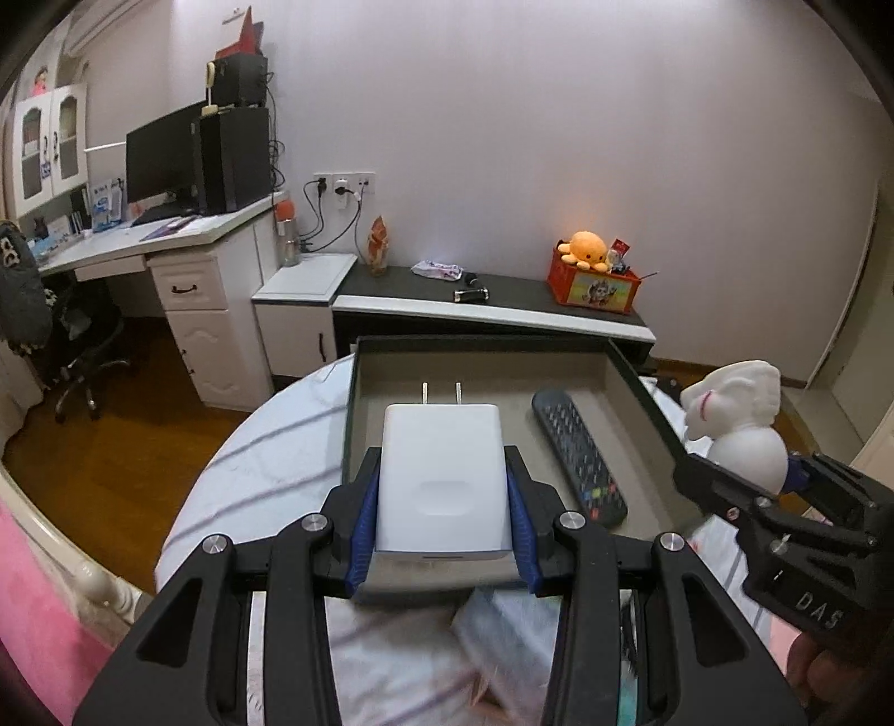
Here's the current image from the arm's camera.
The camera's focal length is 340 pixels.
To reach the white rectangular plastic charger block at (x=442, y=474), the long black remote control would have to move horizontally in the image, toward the left.
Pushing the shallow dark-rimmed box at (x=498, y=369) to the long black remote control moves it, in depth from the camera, closer
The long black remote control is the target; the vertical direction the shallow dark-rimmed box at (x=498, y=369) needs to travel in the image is down.
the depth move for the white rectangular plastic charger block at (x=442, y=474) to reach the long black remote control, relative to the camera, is farther
